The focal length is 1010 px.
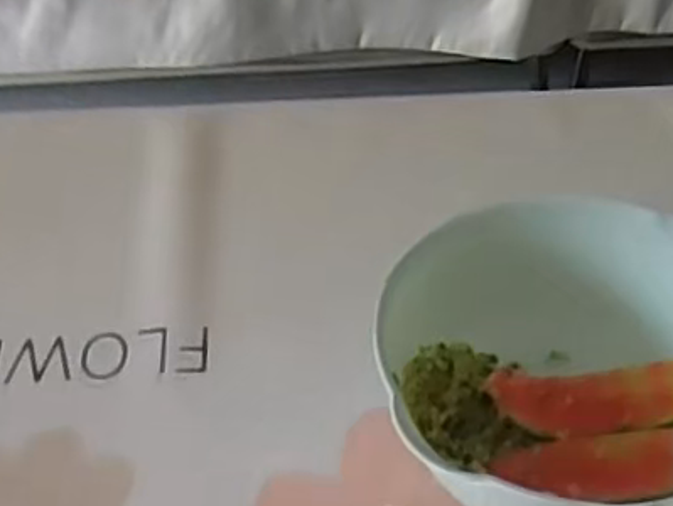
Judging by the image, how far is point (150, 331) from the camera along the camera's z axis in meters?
0.69

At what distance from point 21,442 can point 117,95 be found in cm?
99.0

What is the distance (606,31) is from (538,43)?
0.11 meters

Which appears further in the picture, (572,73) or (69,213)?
(572,73)

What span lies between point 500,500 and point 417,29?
1029mm

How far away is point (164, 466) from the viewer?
611mm

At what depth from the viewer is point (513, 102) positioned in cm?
88.7

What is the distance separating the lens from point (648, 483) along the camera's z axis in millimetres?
562

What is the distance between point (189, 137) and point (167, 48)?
0.60 metres

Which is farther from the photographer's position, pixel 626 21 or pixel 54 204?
pixel 626 21

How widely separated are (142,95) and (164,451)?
3.265 feet

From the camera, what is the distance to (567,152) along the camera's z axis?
0.86 m

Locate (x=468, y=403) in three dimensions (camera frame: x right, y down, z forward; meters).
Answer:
(0.079, 0.090, 0.595)

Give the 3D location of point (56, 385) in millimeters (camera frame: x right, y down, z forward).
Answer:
(-179, 85, 667)

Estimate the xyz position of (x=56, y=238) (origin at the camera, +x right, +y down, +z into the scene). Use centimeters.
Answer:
(-20.1, -1.0, 75.1)

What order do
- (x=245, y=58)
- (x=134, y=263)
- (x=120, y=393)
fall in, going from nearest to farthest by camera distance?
(x=120, y=393)
(x=134, y=263)
(x=245, y=58)

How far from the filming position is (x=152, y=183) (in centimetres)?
79.4

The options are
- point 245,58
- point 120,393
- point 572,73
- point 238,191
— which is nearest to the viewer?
point 120,393

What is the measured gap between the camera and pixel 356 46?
4.703ft

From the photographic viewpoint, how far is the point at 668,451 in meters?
0.57

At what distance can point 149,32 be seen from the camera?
4.575 ft

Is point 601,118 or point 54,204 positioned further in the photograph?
point 601,118

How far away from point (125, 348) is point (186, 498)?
0.13 meters
